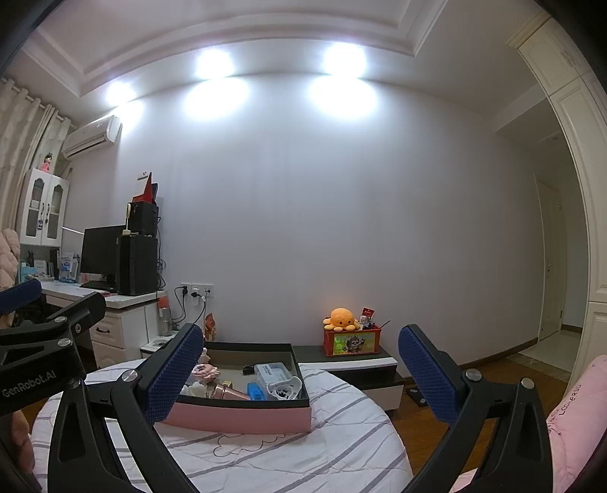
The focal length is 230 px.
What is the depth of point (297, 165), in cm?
152.9
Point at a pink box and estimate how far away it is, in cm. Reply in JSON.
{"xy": [197, 413], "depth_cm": 24.3}
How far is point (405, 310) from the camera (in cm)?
154.0
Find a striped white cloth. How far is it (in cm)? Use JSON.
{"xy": [353, 451], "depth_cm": 21.3}
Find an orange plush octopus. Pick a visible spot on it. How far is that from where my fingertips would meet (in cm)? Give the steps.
Where the fingertips would meet: at (300, 324), depth ≈ 12.9 cm
Orange plush octopus: at (342, 319), depth ≈ 130.9 cm
Forward = object depth - fingertip depth = 130.9 - 12.9 = 118.0 cm
Right of the fingertips ≈ 24.9 cm
Down from the fingertips ≈ 30.6 cm
Straight-line distance = sqrt(forward^2 + right^2 + down^2) = sqrt(118.0^2 + 24.9^2 + 30.6^2) = 124.4 cm
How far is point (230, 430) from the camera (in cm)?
24.7
